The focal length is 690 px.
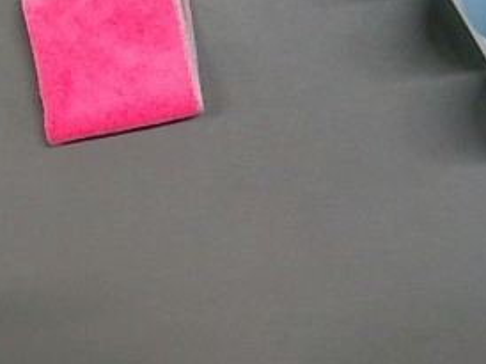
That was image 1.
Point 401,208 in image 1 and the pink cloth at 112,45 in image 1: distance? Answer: 0.261 meters.
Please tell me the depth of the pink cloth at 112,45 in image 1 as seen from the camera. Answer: 0.501 meters.
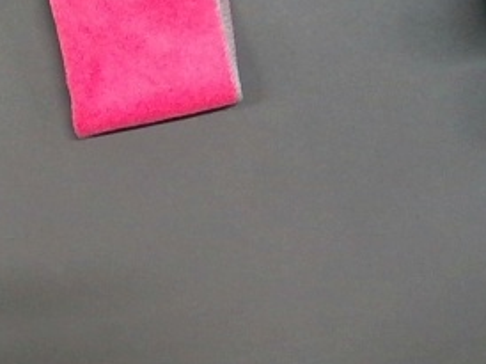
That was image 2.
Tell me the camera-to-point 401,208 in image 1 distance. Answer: 0.572 meters.
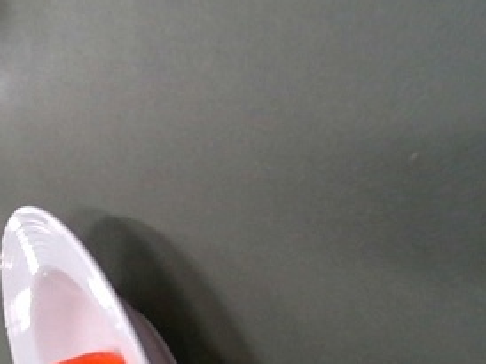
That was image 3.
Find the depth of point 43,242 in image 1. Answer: 0.531 meters.
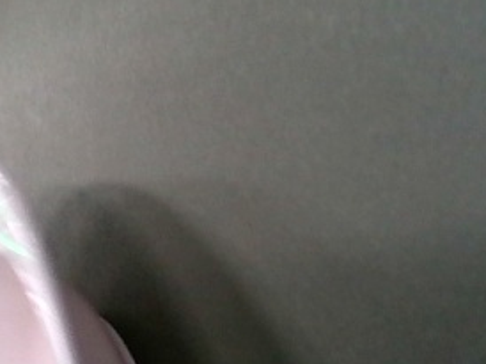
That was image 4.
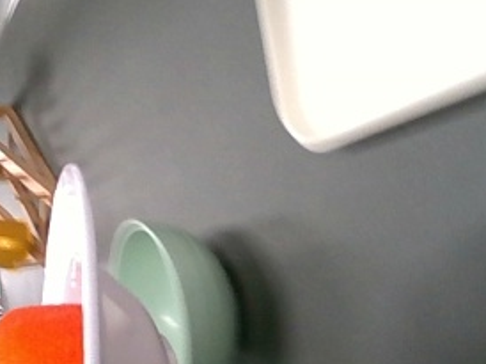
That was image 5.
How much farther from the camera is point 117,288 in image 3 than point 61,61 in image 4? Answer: 0.088 meters.
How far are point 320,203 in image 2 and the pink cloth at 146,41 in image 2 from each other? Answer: 0.173 meters.
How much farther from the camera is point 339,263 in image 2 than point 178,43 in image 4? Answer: 0.362 meters.
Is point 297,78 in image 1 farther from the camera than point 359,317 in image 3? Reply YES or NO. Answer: YES.
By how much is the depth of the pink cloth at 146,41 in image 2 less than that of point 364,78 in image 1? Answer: 0.081 meters.
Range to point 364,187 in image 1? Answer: 0.565 meters.
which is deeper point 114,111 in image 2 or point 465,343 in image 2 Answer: Point 465,343 in image 2.
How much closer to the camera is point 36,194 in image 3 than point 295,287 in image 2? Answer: 0.133 meters.
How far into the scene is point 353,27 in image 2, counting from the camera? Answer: 0.507 meters.
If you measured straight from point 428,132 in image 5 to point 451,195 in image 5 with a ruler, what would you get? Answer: 0.030 meters.
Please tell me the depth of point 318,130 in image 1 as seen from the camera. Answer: 0.553 meters.
